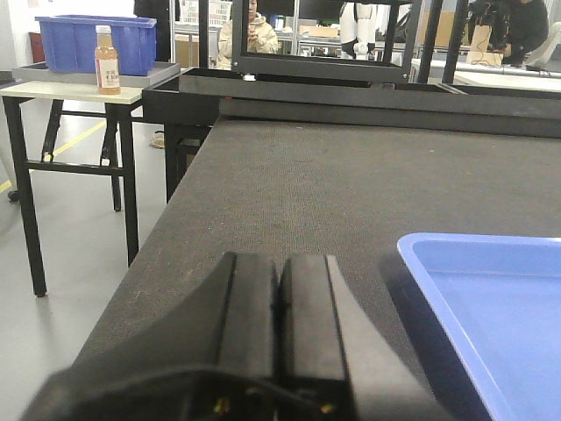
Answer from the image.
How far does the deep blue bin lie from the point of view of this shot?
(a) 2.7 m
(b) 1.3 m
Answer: b
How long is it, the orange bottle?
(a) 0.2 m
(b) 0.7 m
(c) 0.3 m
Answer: a
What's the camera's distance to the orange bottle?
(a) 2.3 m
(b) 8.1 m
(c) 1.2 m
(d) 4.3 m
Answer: c
